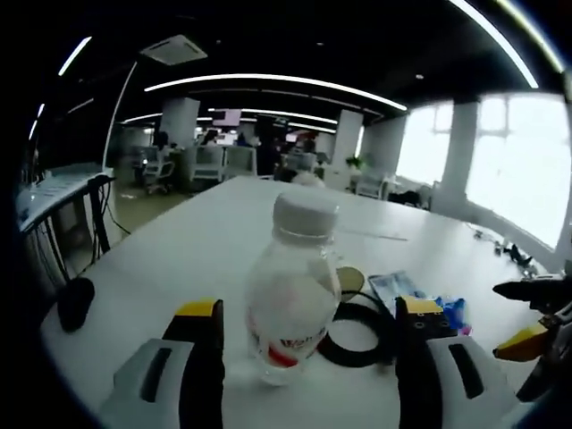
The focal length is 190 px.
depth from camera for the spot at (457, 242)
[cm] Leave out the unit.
62.5
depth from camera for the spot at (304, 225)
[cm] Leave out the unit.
8.5
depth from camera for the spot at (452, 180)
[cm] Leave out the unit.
233.3
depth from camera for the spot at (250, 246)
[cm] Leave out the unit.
37.3
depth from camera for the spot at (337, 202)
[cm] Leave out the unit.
83.6
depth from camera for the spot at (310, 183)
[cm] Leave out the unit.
247.1
